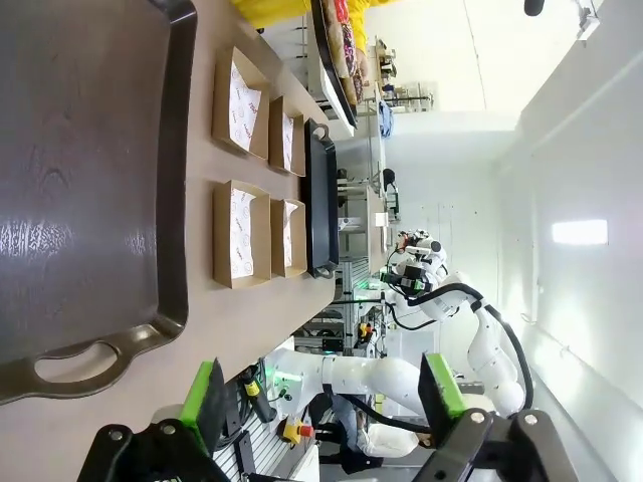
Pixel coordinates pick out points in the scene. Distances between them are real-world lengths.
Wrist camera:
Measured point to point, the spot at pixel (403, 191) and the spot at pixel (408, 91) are 1.36 m apart.
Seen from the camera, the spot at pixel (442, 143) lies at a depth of 4.43 m.
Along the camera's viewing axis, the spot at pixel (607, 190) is 2.10 m out.
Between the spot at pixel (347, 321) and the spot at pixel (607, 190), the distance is 2.20 m.
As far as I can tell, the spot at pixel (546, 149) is 3.15 m from the camera.
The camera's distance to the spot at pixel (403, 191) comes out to 4.81 m.
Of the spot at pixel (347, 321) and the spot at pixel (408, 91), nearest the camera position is the spot at pixel (347, 321).
